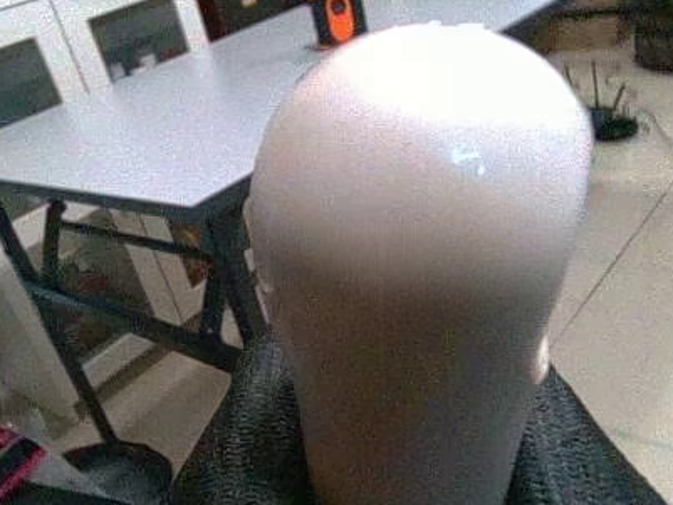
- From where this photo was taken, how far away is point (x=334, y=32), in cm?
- roughly 98.1 centimetres
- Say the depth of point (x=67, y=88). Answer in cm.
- roughly 138.7 centimetres
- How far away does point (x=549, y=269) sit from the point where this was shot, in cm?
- roughly 6.1 centimetres
